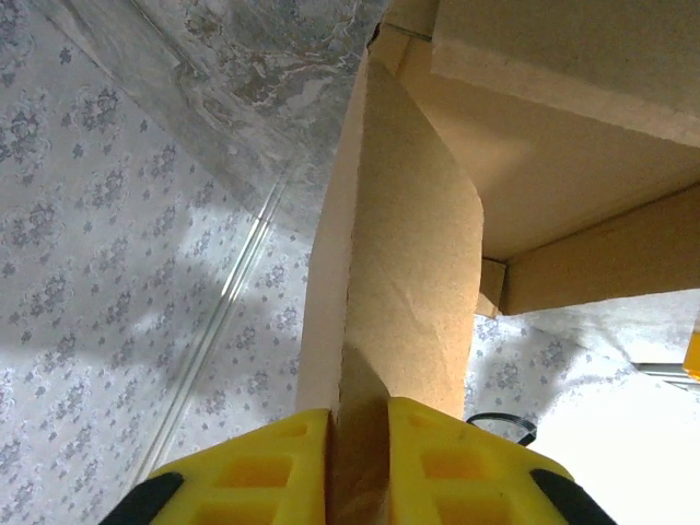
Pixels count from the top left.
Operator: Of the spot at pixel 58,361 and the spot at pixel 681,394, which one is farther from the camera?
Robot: The spot at pixel 681,394, by depth.
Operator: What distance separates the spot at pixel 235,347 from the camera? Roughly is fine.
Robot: 81 cm or so.
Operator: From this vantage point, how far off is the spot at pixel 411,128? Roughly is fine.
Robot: I'd say 11 cm.
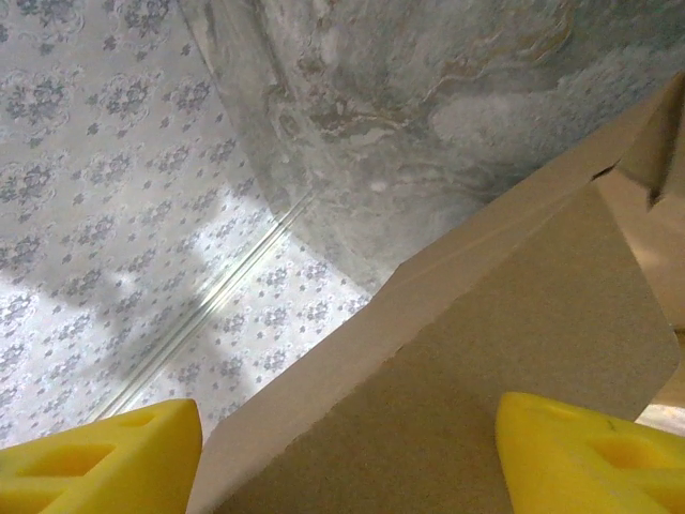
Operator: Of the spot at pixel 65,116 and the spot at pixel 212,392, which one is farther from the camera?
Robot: The spot at pixel 212,392, by depth.
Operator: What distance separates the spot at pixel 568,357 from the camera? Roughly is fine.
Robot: 11 cm or so.
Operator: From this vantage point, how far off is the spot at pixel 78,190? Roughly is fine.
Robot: I'd say 45 cm.
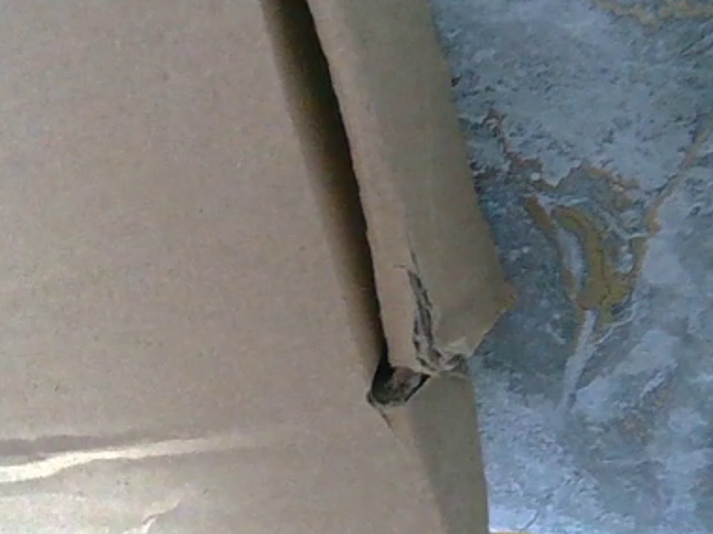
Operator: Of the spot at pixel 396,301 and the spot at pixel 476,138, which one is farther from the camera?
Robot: The spot at pixel 476,138, by depth.
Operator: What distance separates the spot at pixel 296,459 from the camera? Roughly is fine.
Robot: 13 cm or so.
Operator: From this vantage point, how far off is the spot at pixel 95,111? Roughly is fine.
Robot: I'd say 14 cm.
